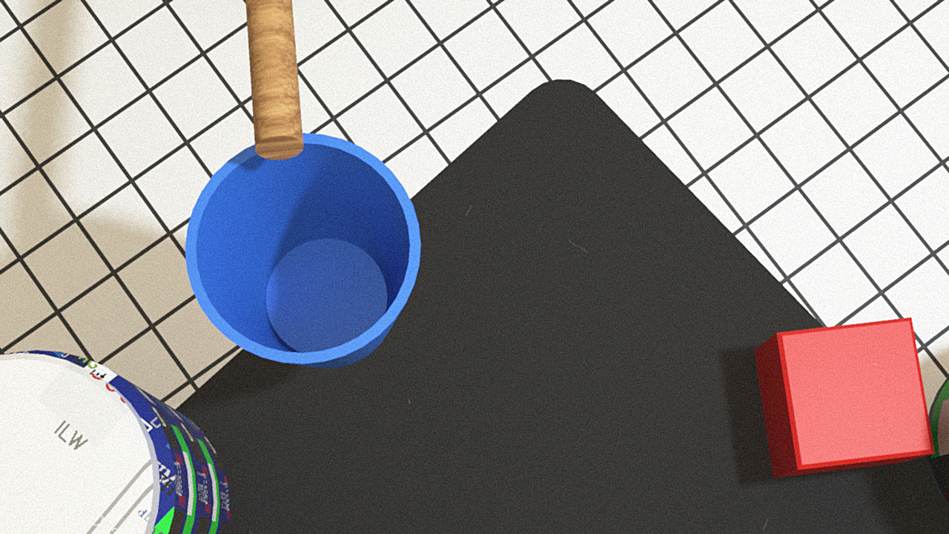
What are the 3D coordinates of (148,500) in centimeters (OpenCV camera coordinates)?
(-9.1, 6.5, 46.6)

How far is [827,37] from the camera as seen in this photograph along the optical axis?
25.39 inches

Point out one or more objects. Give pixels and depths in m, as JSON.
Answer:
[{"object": "cube", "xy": [843, 397], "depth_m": 0.571}]

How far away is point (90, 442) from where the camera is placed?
1.534 ft

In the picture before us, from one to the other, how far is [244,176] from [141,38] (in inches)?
7.26

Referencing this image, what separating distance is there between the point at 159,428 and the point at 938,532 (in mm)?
292

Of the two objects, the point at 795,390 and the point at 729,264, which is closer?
the point at 795,390

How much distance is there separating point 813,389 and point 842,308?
6.4 cm

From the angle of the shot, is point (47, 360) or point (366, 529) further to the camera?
point (366, 529)

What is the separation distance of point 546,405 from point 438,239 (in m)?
0.074

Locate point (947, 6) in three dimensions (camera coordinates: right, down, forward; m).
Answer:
(0.183, -0.101, 0.648)

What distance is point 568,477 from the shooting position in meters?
0.612

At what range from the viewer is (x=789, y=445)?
1.890 feet

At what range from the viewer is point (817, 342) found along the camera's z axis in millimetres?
575

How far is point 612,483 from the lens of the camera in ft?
2.008

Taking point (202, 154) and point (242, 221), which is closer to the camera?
point (242, 221)

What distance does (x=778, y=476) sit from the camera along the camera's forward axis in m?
0.605

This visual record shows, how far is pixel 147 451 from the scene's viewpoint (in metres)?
0.469
